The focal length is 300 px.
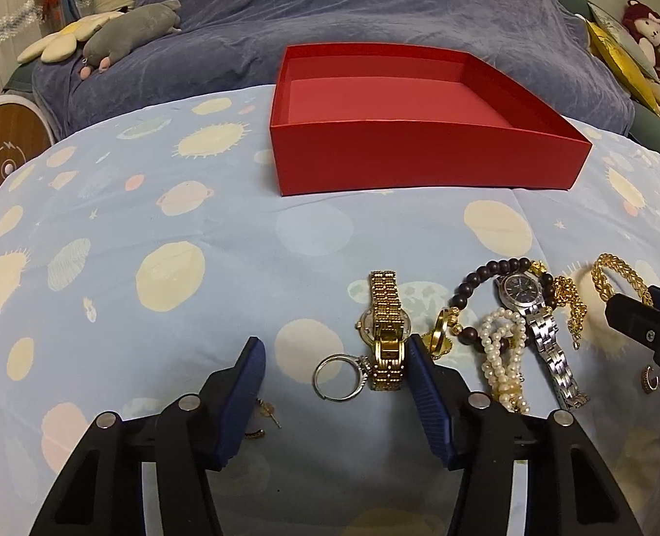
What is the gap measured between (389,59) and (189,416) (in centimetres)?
39.0

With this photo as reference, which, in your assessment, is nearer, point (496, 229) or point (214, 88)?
point (496, 229)

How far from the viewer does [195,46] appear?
0.612 m

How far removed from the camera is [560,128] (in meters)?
0.183

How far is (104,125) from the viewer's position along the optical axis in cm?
30.4

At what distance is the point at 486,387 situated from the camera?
4.33 inches

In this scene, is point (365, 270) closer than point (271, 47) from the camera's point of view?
Yes

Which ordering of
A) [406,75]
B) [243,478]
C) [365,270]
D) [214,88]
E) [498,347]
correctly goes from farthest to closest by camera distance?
[214,88]
[406,75]
[365,270]
[498,347]
[243,478]

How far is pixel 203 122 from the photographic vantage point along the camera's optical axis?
260mm

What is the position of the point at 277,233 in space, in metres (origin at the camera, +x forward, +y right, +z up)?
(0.163, -0.029, 0.019)

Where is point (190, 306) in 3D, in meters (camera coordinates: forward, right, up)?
(0.136, -0.069, -0.019)

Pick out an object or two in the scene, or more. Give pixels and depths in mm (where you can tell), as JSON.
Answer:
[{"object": "silver ring", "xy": [337, 378]}, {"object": "red plush", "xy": [646, 29]}, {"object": "gold watch", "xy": [386, 331], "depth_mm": 120}, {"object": "silver watch", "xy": [537, 326], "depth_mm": 117}, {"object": "gold hoop earring", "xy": [264, 416]}, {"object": "blue-grey sofa", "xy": [359, 15], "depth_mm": 710}]

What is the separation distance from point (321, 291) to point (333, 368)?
0.038m

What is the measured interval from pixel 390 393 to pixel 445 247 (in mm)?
86

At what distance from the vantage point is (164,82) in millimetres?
641

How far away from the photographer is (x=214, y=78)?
655mm

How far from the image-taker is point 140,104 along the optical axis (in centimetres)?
67.0
